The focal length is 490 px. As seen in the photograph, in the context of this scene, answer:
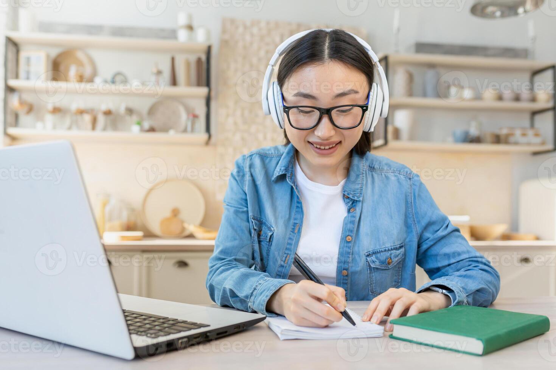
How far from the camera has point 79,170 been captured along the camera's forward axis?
56 centimetres

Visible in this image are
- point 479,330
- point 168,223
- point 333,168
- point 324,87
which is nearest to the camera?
point 479,330

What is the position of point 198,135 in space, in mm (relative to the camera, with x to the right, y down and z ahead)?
(-509, -316, 3088)

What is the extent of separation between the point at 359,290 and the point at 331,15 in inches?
104

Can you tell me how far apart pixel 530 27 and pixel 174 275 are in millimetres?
3014

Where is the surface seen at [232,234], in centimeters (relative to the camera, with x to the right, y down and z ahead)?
(-12, 13, 127)

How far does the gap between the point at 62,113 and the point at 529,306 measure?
117 inches

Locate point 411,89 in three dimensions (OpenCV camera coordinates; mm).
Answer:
(939, -671, 3410)

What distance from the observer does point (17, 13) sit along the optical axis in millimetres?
3234

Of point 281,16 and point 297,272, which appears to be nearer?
point 297,272

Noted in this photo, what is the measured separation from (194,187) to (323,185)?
1947mm

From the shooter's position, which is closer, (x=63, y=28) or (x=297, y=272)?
(x=297, y=272)

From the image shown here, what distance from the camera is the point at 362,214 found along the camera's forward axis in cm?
135

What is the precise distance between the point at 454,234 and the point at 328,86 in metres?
0.53

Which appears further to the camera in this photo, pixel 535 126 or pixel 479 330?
pixel 535 126

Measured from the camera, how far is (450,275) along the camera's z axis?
121cm

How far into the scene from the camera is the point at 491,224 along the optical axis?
3537mm

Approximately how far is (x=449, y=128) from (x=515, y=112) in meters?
0.54

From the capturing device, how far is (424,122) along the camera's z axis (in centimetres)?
357

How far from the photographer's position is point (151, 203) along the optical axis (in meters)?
3.17

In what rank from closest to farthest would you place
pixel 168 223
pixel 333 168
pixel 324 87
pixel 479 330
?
pixel 479 330, pixel 324 87, pixel 333 168, pixel 168 223

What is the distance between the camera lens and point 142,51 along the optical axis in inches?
129

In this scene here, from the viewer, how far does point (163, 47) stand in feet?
10.5
